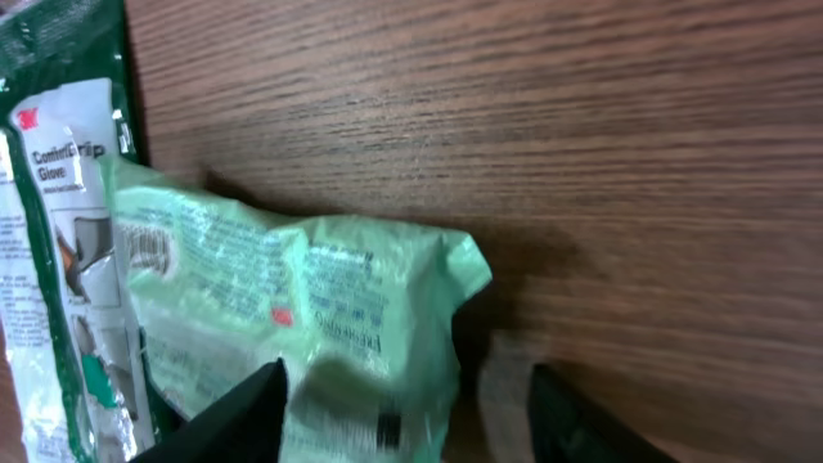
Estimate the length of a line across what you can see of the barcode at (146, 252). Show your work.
Real size: about 1.3 cm
Edge pixels: (146, 228), (146, 268)
Apparent size = 268 - 228 = 40 px
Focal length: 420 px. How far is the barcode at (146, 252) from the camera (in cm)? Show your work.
Distance = focal length * real size / apparent size = 420 * 1.3 / 40 = 13.7 cm
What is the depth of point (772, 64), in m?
0.071
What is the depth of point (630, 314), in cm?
8.8
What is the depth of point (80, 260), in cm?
16.5
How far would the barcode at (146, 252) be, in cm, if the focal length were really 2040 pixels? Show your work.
Distance = focal length * real size / apparent size = 2040 * 1.3 / 40 = 66.3 cm
